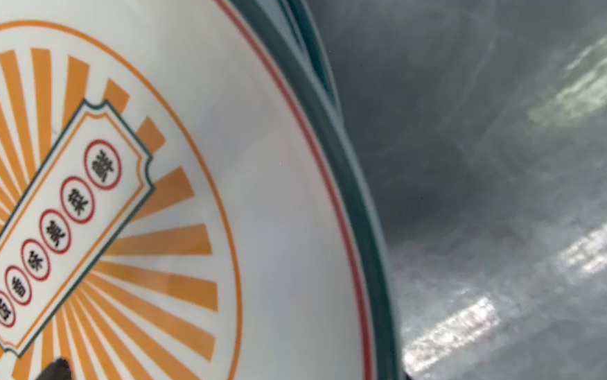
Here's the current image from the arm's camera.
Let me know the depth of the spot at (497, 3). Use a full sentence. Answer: The spot at (497, 3) is at a depth of 0.102 m.
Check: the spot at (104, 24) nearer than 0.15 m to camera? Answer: Yes.
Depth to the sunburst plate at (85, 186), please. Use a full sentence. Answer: From the look of it, the sunburst plate at (85, 186) is 0.111 m from the camera.
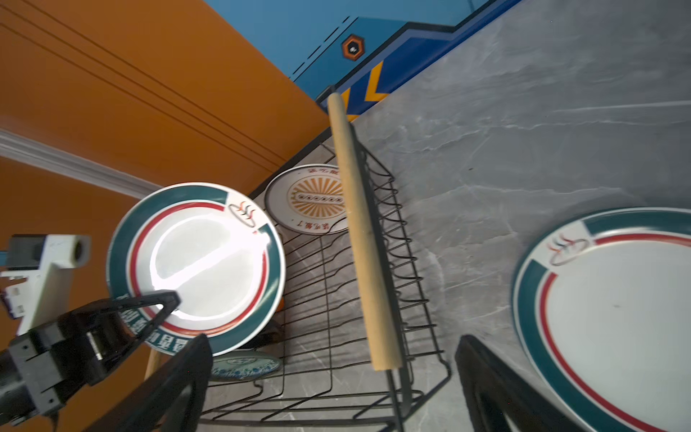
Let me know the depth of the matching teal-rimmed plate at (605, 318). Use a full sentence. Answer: The matching teal-rimmed plate at (605, 318) is at a depth of 0.224 m.
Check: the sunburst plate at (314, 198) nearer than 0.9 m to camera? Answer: Yes.
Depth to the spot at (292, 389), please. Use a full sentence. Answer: From the look of it, the spot at (292, 389) is 0.439 m from the camera.
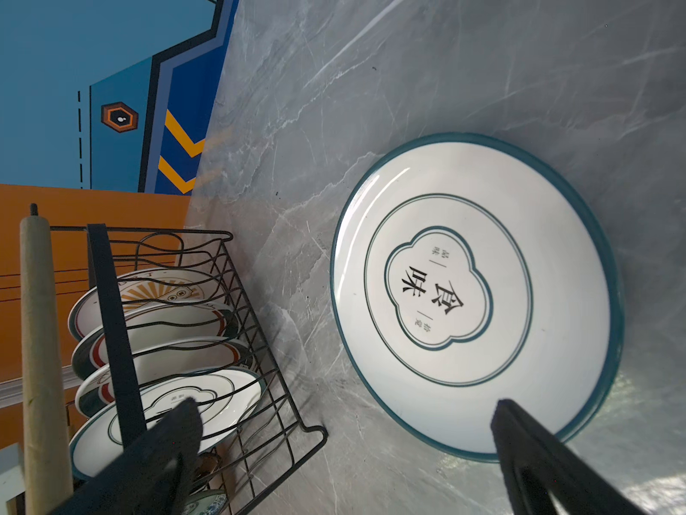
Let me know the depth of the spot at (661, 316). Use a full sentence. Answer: The spot at (661, 316) is at a depth of 0.119 m.
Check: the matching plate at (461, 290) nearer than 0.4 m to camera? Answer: Yes.
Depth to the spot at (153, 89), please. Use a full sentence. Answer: From the look of it, the spot at (153, 89) is 0.426 m from the camera.
